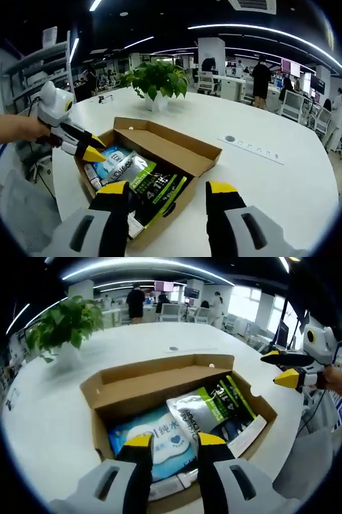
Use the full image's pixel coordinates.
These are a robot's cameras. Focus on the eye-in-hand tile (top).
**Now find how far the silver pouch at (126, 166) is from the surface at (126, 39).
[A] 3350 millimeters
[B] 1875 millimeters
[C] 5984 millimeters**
[C]

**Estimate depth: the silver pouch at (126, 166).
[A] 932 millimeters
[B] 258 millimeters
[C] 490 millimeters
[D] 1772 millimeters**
[B]

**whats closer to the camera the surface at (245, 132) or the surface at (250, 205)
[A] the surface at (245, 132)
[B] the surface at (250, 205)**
[B]

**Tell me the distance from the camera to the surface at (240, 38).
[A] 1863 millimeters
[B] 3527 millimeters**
[B]

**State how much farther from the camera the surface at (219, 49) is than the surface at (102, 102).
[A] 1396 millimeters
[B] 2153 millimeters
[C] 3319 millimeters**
[C]

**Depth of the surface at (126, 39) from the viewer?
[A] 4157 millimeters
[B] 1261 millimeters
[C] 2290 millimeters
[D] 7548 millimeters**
[A]

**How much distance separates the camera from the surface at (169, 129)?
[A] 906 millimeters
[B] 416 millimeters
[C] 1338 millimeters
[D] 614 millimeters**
[B]

